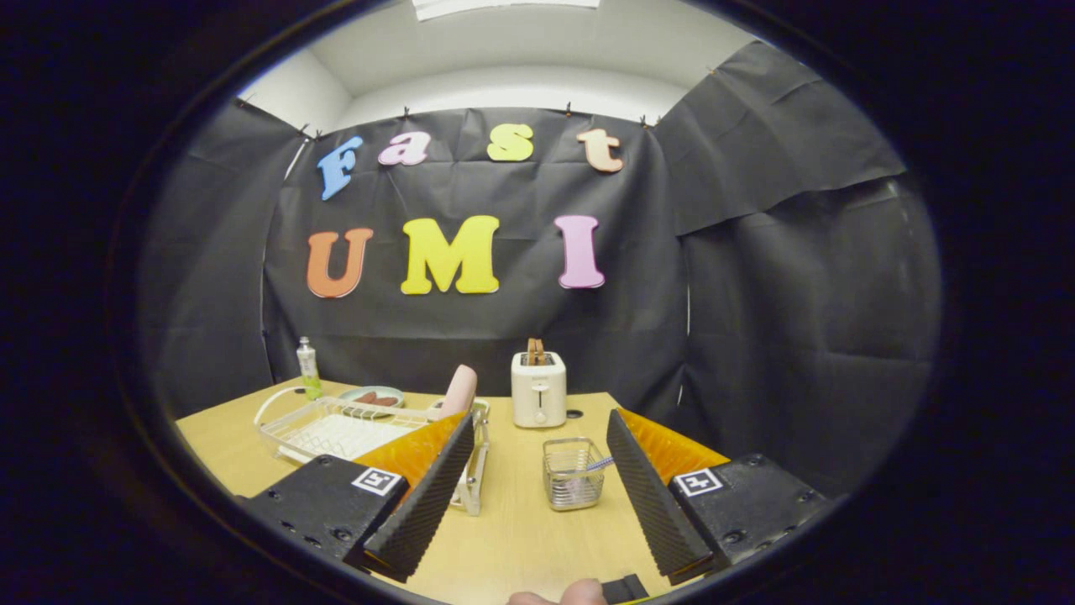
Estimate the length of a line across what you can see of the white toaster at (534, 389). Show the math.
True span ≈ 11.5 cm
Endpoints: (511, 389), (565, 389)
Span in the image = 565 - 511 = 54 px
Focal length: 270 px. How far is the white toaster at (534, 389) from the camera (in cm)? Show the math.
Depth = focal length × true span / span in the image = 270 × 11.5 / 54 = 57.5 cm
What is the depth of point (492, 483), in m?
0.332
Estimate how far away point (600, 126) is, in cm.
92.7
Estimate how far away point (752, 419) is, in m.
0.566
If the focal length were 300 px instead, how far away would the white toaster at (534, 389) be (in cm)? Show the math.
Depth = focal length × true span / span in the image = 300 × 11.5 / 54 = 63.9 cm
